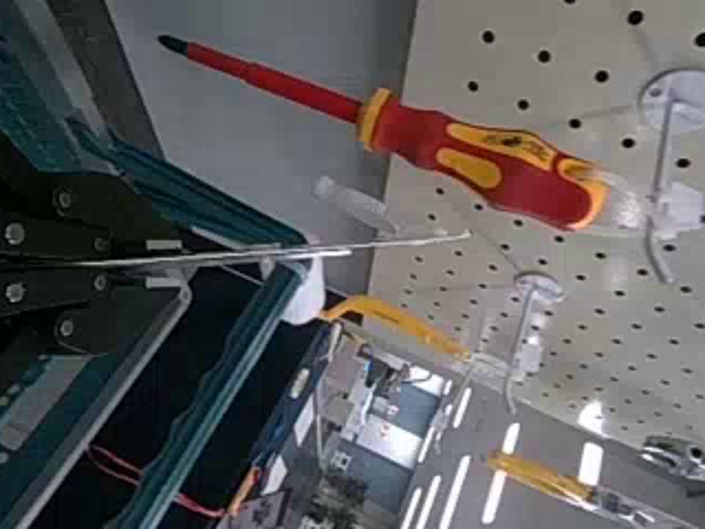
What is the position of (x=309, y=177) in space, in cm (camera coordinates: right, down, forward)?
(-3.8, -7.8, 43.4)

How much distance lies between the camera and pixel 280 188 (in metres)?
0.469

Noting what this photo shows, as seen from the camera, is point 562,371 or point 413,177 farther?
point 562,371

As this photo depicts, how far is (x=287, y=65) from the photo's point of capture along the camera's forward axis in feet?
1.129

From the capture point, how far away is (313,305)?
0.359m

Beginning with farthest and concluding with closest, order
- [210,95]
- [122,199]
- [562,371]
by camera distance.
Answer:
[562,371]
[210,95]
[122,199]

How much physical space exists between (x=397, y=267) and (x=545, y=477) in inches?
9.46

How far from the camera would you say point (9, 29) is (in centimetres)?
18.5

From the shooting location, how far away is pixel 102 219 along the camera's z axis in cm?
12.2

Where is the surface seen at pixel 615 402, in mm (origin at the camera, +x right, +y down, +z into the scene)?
(257, 135, 449)

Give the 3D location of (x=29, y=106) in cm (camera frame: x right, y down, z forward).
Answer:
(-15.0, -7.4, 23.0)

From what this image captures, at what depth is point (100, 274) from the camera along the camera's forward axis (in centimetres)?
12.0

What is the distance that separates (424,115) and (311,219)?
0.306 metres

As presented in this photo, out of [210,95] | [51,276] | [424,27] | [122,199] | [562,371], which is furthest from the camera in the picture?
[562,371]

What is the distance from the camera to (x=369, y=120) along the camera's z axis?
19.1 cm

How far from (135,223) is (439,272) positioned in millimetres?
308

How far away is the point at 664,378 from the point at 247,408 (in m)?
1.356

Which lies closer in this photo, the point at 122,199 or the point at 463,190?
the point at 122,199

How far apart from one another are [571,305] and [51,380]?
382 mm

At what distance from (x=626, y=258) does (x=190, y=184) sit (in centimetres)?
26.7

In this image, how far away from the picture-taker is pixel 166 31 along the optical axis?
14.74 inches

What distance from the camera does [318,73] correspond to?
0.337m
